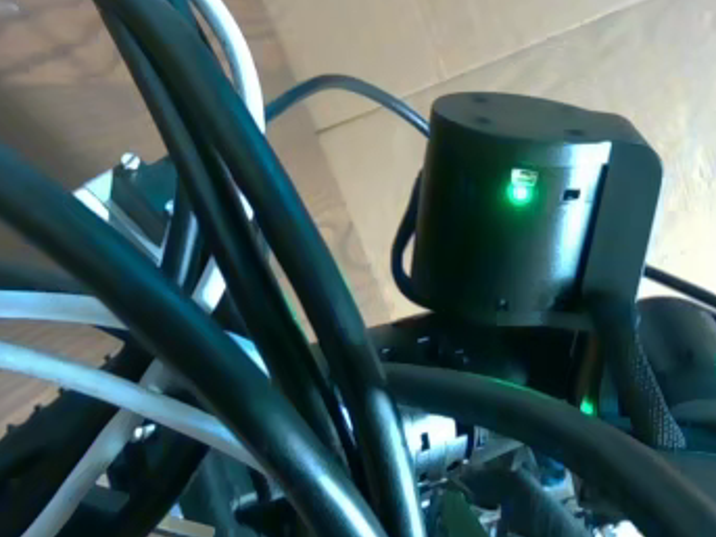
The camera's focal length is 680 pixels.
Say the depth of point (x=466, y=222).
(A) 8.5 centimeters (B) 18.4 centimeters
(B) 18.4 centimeters
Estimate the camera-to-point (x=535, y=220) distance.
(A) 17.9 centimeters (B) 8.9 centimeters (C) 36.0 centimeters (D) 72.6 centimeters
(A) 17.9 centimeters
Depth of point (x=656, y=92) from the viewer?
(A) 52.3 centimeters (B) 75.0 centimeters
(B) 75.0 centimeters
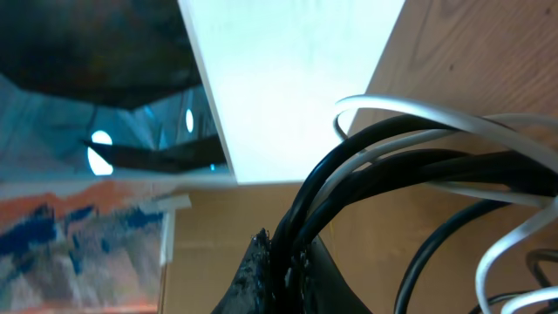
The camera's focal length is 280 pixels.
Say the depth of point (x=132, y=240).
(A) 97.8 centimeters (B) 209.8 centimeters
(A) 97.8 centimeters
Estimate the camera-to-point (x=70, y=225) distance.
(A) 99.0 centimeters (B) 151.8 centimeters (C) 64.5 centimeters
(A) 99.0 centimeters
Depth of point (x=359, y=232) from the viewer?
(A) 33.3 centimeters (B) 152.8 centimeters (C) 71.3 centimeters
(C) 71.3 centimeters
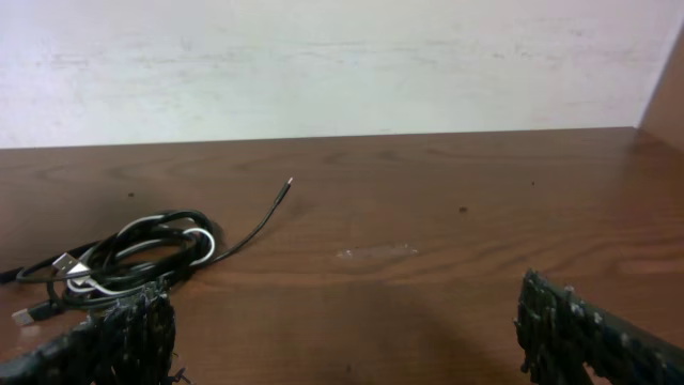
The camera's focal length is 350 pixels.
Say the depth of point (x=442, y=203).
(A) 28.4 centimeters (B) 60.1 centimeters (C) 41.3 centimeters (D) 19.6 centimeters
(C) 41.3 centimeters
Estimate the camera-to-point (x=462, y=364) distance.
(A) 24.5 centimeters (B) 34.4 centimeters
(A) 24.5 centimeters
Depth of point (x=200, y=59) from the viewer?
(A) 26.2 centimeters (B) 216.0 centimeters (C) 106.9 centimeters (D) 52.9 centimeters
(D) 52.9 centimeters
